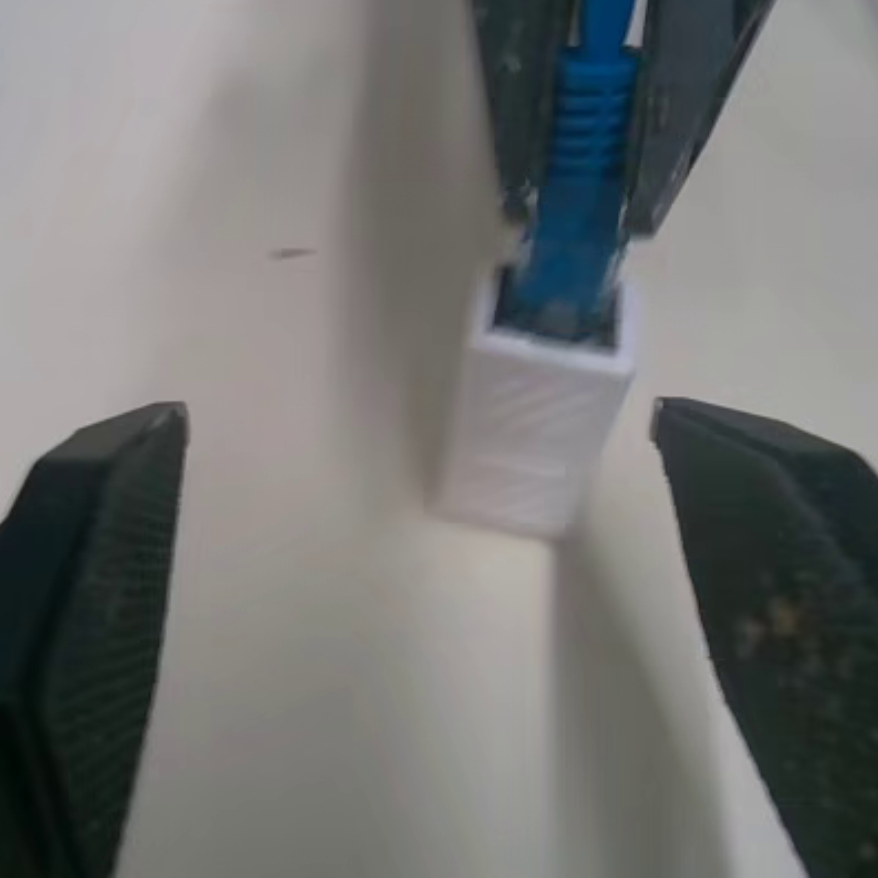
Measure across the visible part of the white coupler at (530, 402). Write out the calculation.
True size: about 2.0 cm
Opposite edges: (456, 386), (614, 421)
Size in the image = sqrt((614 - 456)^2 + (421 - 386)^2) = 162 px
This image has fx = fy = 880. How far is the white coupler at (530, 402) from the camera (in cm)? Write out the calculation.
Distance = focal length * true size / size in the image = 880 * 2.0 / 162 = 10.9 cm
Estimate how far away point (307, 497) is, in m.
0.129
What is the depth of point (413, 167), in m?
0.178
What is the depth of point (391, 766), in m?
0.106
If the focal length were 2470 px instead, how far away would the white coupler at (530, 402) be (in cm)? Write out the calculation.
Distance = focal length * true size / size in the image = 2470 * 2.0 / 162 = 30.5 cm
